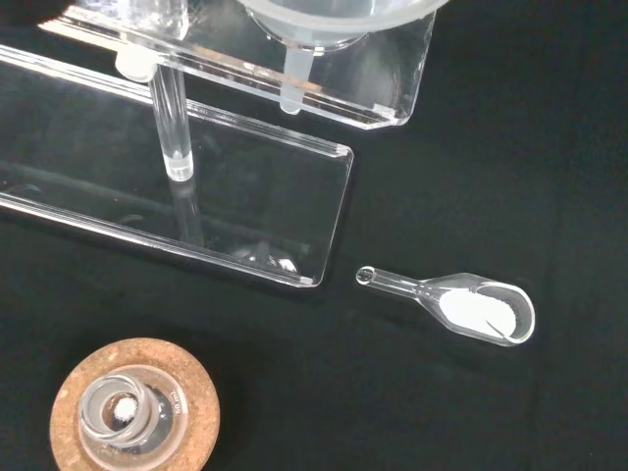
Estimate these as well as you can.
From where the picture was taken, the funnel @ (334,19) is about 160 mm away.
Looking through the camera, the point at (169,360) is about 298 mm away.
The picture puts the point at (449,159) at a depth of 392 mm.
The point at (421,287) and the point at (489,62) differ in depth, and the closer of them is the point at (421,287).
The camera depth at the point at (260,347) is 335 mm.
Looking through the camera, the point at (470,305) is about 354 mm away.
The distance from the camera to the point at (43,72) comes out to 371 mm.
